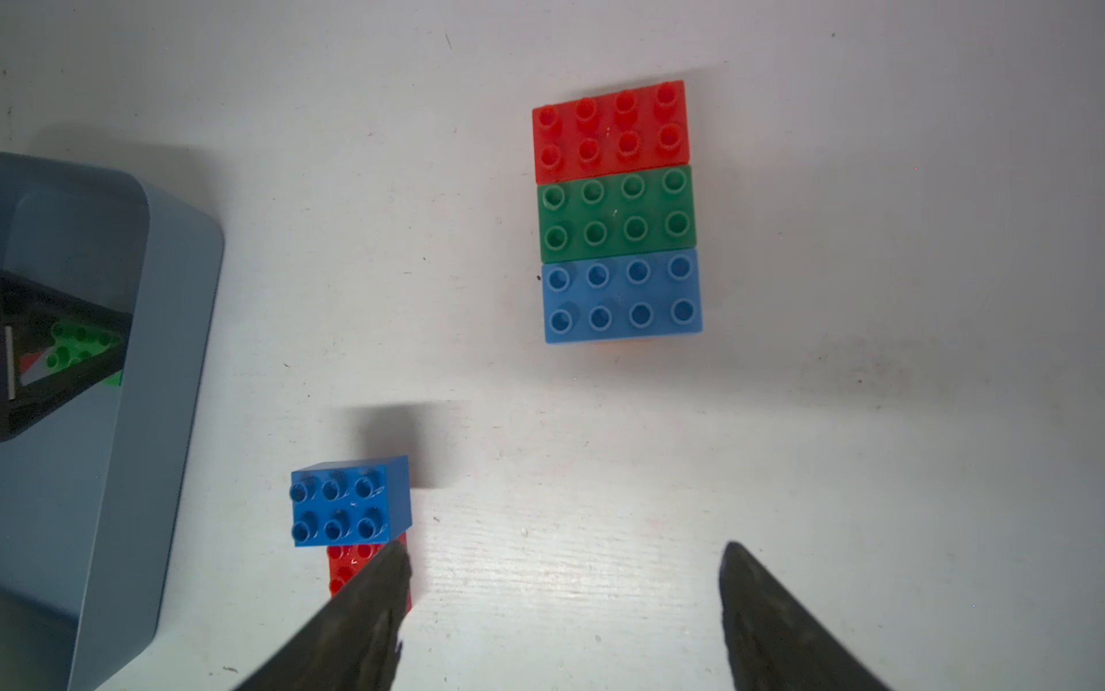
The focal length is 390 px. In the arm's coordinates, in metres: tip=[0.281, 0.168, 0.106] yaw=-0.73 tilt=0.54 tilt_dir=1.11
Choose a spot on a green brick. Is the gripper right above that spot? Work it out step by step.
Green brick: at (614, 212)
Spot straight below the gripper: (588, 464)
Error right in the picture ≈ 0.014 m
Error up in the picture ≈ 0.105 m
Picture right, in the arm's axes = (cos(yaw), sin(yaw)) = (cos(-0.73), sin(-0.73)) = (0.745, -0.667)
Picture up, in the arm's axes = (-sin(yaw), cos(yaw)) = (0.667, 0.745)
Move = error right · picture right + error up · picture up = 0.014 · (0.745, -0.667) + 0.105 · (0.667, 0.745) = (0.080, 0.069) m
Target = tip + move = (0.281, 0.168) + (0.080, 0.069) = (0.361, 0.237) m
Length of the move = √(0.080² + 0.069²) = 0.106 m
Lined up (within 0.02 m)? 0.106 ≥ 0.02, so no
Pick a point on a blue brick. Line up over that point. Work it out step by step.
Blue brick: at (623, 295)
Spot straight below the gripper: (588, 464)
Error right in the picture ≈ 0.017 m
Error up in the picture ≈ 0.072 m
Picture right, in the arm's axes = (cos(yaw), sin(yaw)) = (cos(-0.73), sin(-0.73)) = (0.745, -0.667)
Picture up, in the arm's axes = (-sin(yaw), cos(yaw)) = (0.667, 0.745)
Move = error right · picture right + error up · picture up = 0.017 · (0.745, -0.667) + 0.072 · (0.667, 0.745) = (0.061, 0.042) m
Target = tip + move = (0.281, 0.168) + (0.061, 0.042) = (0.342, 0.210) m
Length of the move = √(0.061² + 0.042²) = 0.074 m
Lined up already (within 0.02 m)? 0.074 ≥ 0.02, so no
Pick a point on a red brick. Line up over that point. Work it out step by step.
Red brick: at (609, 131)
Spot straight below the gripper: (588, 464)
Error right in the picture ≈ 0.012 m
Error up in the picture ≈ 0.137 m
Picture right, in the arm's axes = (cos(yaw), sin(yaw)) = (cos(-0.73), sin(-0.73)) = (0.745, -0.667)
Picture up, in the arm's axes = (-sin(yaw), cos(yaw)) = (0.667, 0.745)
Move = error right · picture right + error up · picture up = 0.012 · (0.745, -0.667) + 0.137 · (0.667, 0.745) = (0.100, 0.094) m
Target = tip + move = (0.281, 0.168) + (0.100, 0.094) = (0.381, 0.262) m
Length of the move = √(0.100² + 0.094²) = 0.137 m
Lined up already (within 0.02 m)? 0.137 ≥ 0.02, so no
